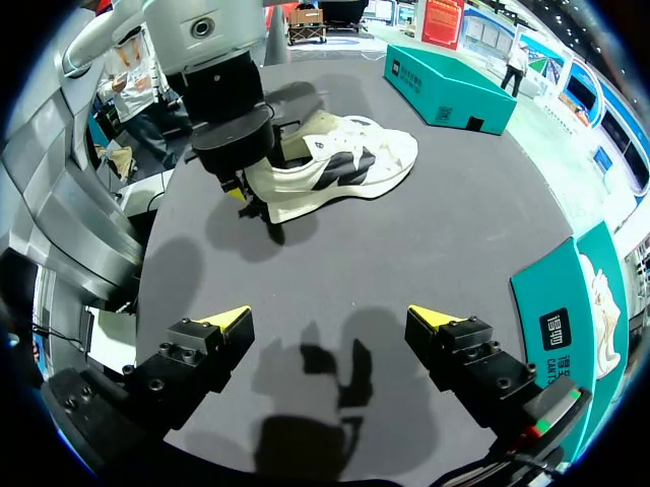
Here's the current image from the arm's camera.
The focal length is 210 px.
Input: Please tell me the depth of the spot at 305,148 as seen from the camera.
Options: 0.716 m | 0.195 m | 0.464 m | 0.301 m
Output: 0.301 m
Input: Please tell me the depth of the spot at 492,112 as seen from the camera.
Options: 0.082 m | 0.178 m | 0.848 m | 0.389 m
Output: 0.389 m
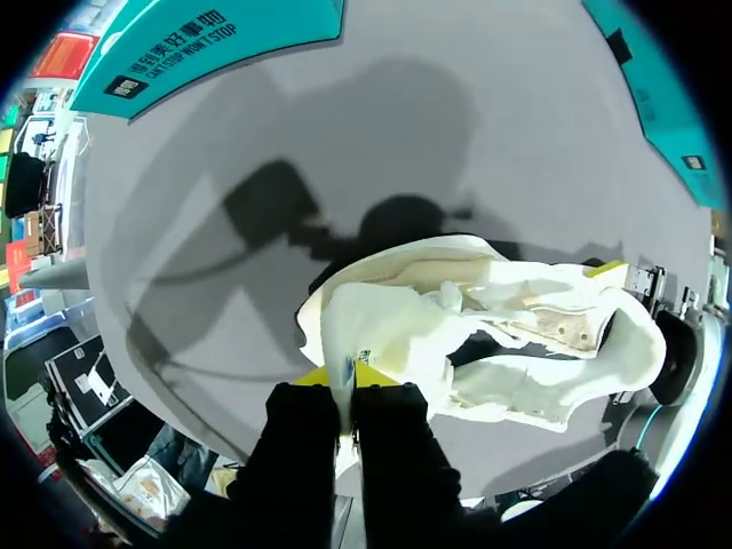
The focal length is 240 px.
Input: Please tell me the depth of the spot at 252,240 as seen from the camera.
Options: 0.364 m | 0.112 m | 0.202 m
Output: 0.202 m
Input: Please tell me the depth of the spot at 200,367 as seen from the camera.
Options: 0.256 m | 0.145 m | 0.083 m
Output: 0.256 m
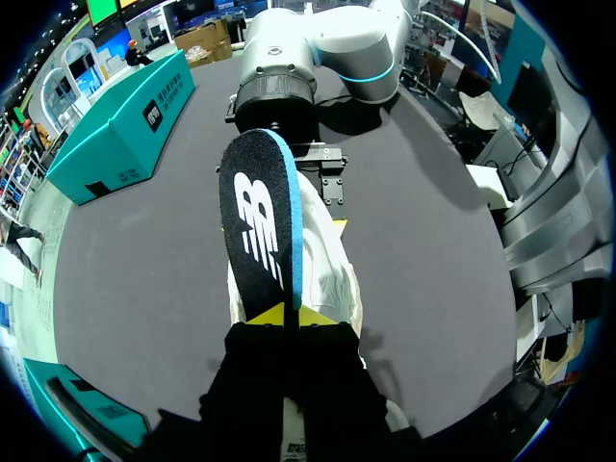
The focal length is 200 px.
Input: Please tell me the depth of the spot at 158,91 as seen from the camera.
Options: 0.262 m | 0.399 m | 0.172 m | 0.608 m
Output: 0.262 m
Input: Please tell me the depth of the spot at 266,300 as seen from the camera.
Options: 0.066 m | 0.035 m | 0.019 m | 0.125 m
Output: 0.125 m
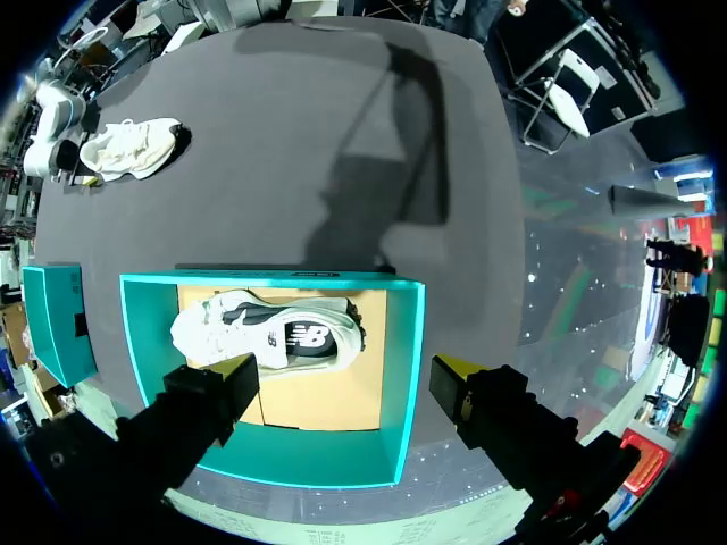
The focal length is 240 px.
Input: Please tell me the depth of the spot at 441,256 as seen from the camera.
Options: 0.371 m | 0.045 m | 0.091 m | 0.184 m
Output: 0.371 m
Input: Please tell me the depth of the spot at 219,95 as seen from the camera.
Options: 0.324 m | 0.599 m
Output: 0.324 m
